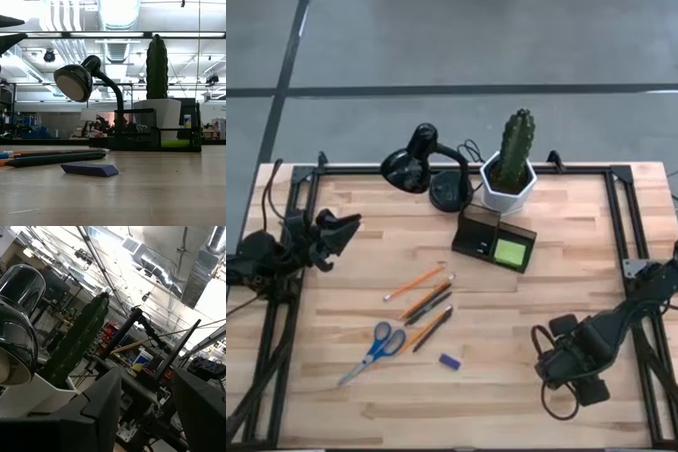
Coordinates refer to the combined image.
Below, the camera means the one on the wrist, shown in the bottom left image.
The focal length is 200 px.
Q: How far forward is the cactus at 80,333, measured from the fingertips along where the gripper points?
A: 330 mm
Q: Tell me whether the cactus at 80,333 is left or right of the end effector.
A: left
